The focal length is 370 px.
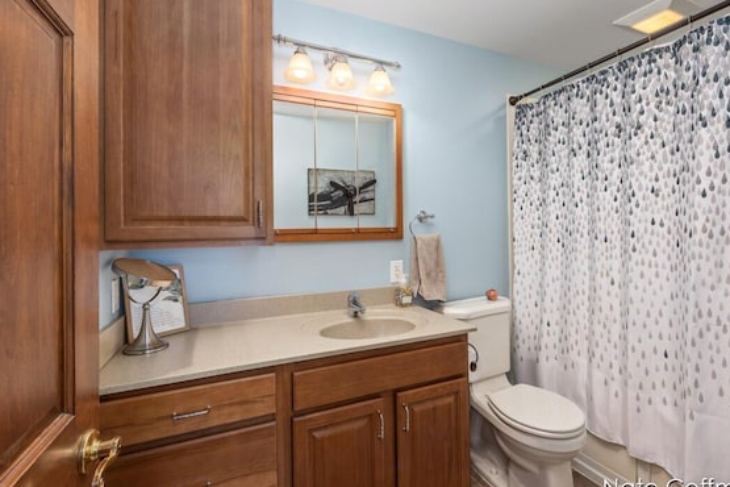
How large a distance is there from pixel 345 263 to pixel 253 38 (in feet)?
3.57

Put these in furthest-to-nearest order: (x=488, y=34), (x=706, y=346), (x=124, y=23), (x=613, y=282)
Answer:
1. (x=488, y=34)
2. (x=613, y=282)
3. (x=706, y=346)
4. (x=124, y=23)

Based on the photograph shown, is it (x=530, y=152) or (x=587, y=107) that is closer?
(x=587, y=107)

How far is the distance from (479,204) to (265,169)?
1413 millimetres

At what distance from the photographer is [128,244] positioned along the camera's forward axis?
1.20m

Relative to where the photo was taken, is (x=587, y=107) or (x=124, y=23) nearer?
(x=124, y=23)

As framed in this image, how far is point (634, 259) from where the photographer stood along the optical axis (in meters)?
1.64

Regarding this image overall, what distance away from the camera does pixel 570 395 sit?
1.96 m

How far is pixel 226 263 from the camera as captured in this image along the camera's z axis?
1695mm

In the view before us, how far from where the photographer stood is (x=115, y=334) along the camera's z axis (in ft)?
4.28

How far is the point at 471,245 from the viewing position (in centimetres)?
225

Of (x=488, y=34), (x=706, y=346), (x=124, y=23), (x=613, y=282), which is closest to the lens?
(x=124, y=23)

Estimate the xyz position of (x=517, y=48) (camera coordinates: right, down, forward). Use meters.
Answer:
(0.94, -1.20, 2.23)

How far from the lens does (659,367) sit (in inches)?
61.6

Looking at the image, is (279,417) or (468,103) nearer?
(279,417)

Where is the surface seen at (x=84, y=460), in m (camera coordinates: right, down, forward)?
(-0.51, 0.39, 0.68)

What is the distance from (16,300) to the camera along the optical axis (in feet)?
1.66

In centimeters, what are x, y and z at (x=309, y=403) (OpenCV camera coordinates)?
(-19, 55, 129)

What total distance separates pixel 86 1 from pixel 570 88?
6.68 ft

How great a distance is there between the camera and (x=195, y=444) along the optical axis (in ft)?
3.72

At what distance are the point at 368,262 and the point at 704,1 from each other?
81.9 inches

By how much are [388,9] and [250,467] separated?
6.81 feet

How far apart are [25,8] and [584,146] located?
2.08 meters
